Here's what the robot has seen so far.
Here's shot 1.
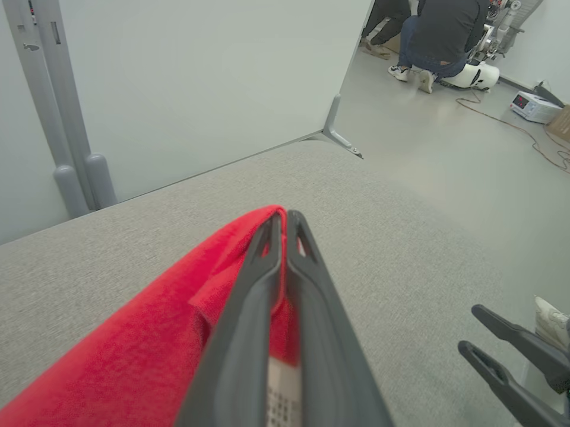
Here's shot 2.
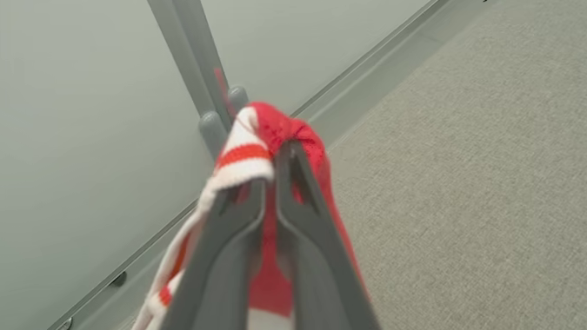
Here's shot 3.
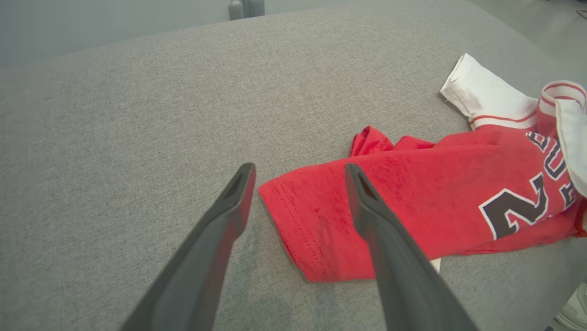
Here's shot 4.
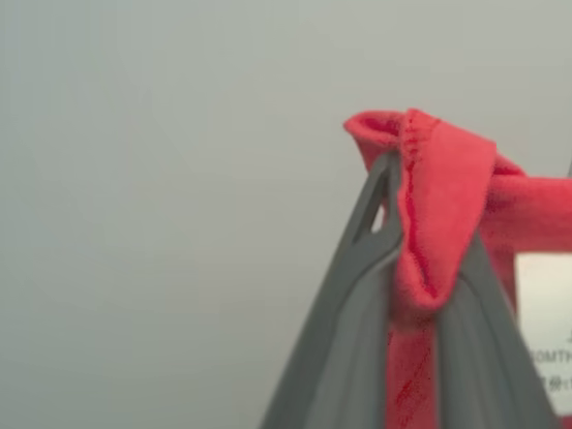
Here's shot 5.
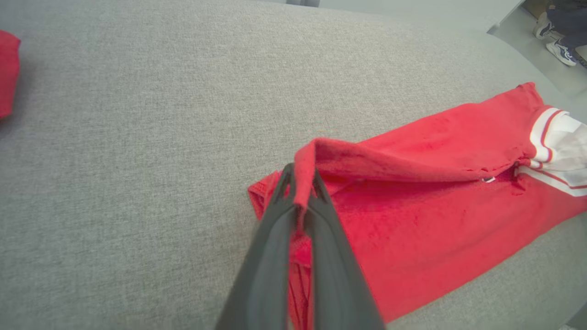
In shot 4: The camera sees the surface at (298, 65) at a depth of 1.0 ft.
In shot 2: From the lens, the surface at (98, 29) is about 1.5 ft away.
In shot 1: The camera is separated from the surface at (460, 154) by 5.6 ft.
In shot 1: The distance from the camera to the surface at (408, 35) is 7.3 ft.
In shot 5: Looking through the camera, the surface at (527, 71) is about 1.4 ft away.
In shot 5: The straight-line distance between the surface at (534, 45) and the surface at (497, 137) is 8.5 ft.
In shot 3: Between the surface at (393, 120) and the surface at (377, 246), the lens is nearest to the surface at (377, 246).
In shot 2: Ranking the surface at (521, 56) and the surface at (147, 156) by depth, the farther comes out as the surface at (147, 156).
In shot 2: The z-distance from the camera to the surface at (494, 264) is 1.1 ft.
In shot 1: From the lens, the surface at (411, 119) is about 6.4 ft away.
